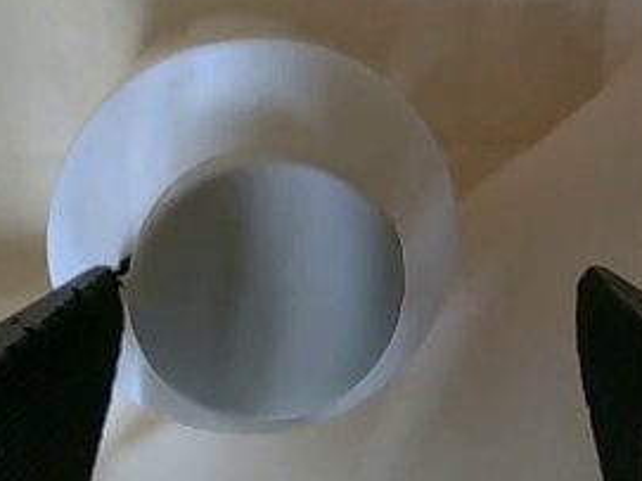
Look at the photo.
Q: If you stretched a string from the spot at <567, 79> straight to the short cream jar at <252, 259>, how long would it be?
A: About 15.9 centimeters.
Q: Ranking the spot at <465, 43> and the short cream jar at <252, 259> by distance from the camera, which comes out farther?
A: The spot at <465, 43>.
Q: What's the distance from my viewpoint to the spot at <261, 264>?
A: About 13.8 centimeters.
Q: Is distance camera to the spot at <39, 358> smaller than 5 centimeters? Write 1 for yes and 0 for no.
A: 0
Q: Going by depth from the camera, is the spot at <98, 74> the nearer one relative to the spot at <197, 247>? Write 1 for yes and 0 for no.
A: 0
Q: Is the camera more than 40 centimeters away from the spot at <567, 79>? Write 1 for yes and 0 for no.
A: 0
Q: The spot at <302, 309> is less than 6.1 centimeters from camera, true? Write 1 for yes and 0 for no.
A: 0
